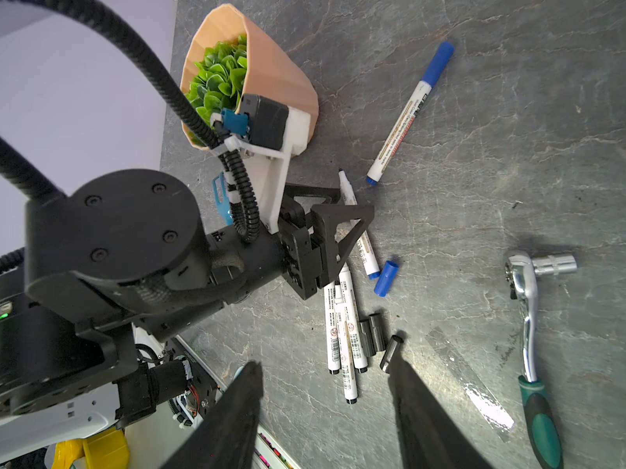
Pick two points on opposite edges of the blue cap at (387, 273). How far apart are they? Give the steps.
Real span ≈ 3.9 cm
Opposite edges: (378, 295), (394, 260)
Span in pixels = sqrt((394 - 378)^2 + (295 - 260)^2) = 38 px
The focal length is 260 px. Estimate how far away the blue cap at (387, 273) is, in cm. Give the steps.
Depth = focal length * real span / span in pixels = 260 * 3.9 / 38 = 26.7 cm
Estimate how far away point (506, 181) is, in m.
0.218
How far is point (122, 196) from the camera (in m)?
0.126
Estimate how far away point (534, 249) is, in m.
0.206
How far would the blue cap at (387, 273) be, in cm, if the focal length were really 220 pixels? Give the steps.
Depth = focal length * real span / span in pixels = 220 * 3.9 / 38 = 22.6 cm
